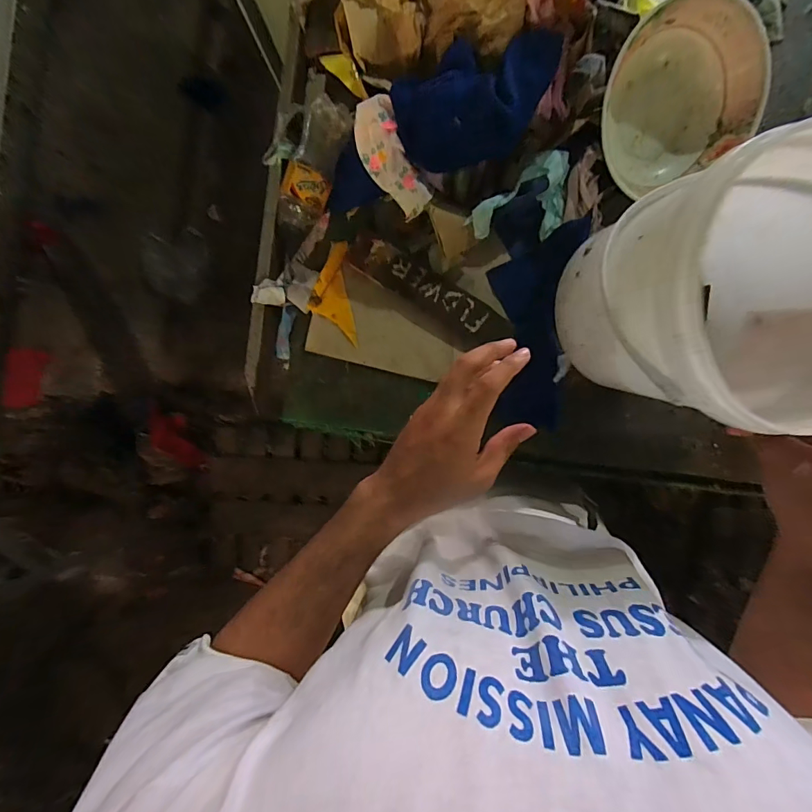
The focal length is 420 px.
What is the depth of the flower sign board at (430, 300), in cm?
55.2
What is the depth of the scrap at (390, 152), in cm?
47.0
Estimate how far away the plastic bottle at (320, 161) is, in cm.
54.1
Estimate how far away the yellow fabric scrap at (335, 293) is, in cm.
56.3
